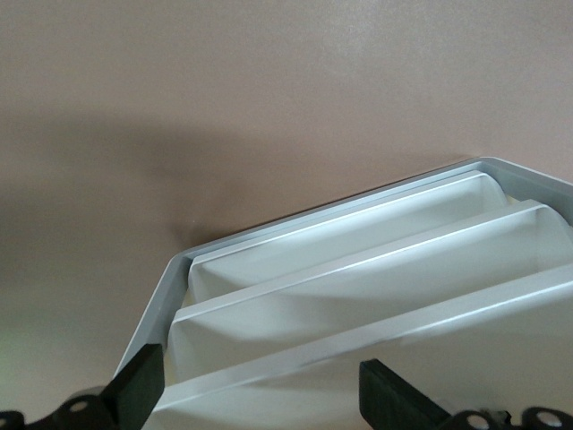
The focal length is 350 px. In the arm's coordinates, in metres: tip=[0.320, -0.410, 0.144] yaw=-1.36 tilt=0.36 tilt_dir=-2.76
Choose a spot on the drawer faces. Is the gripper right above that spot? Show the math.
Drawer faces: at (358, 279)
Going straight down, the gripper lands at: (267, 350)
Gap right in the image: about 0.058 m
Gap up in the image: about -0.002 m
Image right, in the arm's axes = (cos(yaw), sin(yaw)) = (cos(-1.36), sin(-1.36)) = (0.209, -0.978)
Image up, in the arm's axes = (-sin(yaw), cos(yaw)) = (0.978, 0.209)
Move = gap right * image right + gap up * image up = 0.058 * (0.209, -0.978) + (-0.002) * (0.978, 0.209) = (0.010, -0.057) m
Goal = tip + move = (0.320, -0.410) + (0.010, -0.057) = (0.330, -0.467) m
Distance to move = sqrt(0.010^2 + (-0.057)^2) = 0.058 m
Lined up (within 0.02 m)? 0.058 >= 0.02, so no
